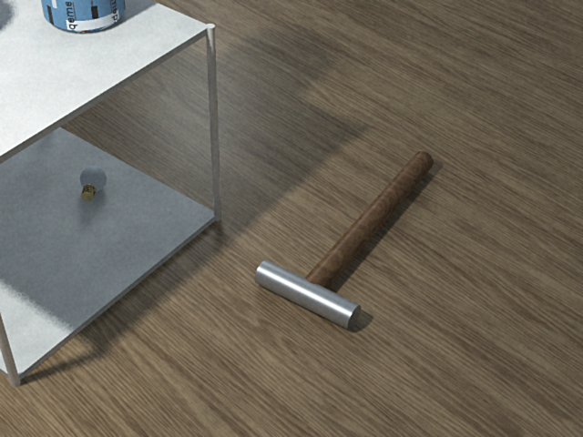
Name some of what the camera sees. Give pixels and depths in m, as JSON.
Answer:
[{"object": "hammer", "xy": [343, 252], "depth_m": 0.936}]

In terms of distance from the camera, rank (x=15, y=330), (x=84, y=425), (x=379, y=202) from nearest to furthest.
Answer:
1. (x=84, y=425)
2. (x=15, y=330)
3. (x=379, y=202)

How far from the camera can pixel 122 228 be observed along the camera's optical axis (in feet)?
3.210

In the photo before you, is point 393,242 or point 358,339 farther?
point 393,242

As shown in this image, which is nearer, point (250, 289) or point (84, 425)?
point (84, 425)

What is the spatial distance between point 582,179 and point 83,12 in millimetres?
610

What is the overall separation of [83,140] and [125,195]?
0.117 m

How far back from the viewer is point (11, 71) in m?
0.775

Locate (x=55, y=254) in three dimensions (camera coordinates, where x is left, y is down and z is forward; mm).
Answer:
(248, 38, 946)

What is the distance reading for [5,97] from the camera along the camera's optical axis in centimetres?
74.7

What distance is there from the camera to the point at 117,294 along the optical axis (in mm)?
907

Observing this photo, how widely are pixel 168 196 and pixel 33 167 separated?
169 millimetres

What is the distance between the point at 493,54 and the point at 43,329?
73.9 cm

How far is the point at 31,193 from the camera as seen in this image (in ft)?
3.333

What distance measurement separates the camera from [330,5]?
1357 millimetres

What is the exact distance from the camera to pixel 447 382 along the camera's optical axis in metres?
0.846

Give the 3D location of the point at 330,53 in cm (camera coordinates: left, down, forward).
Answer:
(-5.4, -23.1, 125.9)

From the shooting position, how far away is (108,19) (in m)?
0.821
